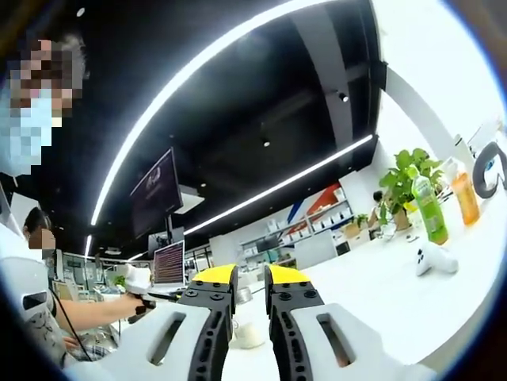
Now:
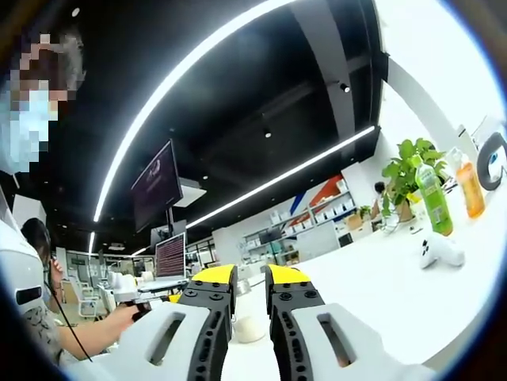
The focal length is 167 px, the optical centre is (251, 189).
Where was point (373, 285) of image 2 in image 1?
[370, 292]
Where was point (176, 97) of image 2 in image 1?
[176, 104]
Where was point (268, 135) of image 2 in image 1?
[266, 144]
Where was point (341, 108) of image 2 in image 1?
[339, 117]
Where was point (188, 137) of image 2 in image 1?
[187, 144]
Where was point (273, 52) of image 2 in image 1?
[273, 61]
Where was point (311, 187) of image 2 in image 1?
[309, 196]
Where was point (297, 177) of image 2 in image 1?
[295, 186]
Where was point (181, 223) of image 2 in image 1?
[179, 230]
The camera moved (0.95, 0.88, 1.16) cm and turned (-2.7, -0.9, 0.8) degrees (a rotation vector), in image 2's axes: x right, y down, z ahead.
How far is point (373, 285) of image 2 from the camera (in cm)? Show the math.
Same point in image 1: (370, 292)
Lens distortion: too large to triangulate
Depth by eye ≈ 23.4 cm
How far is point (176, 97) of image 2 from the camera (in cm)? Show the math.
Same point in image 1: (176, 104)
Lens distortion: too large to triangulate
Depth by eye ≈ 182.1 cm
